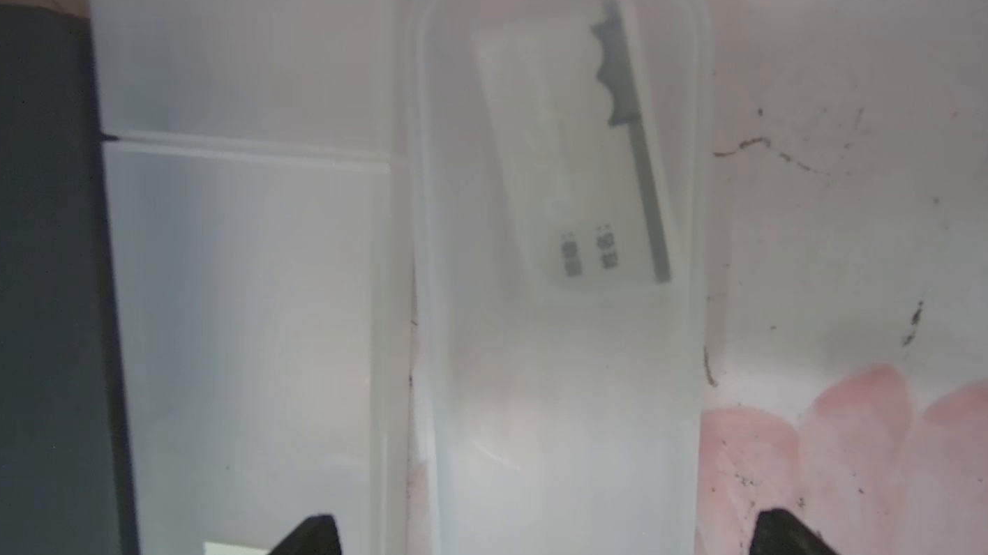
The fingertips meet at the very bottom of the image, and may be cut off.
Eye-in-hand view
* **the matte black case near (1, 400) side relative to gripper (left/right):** left
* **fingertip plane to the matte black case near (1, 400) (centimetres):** 3.8
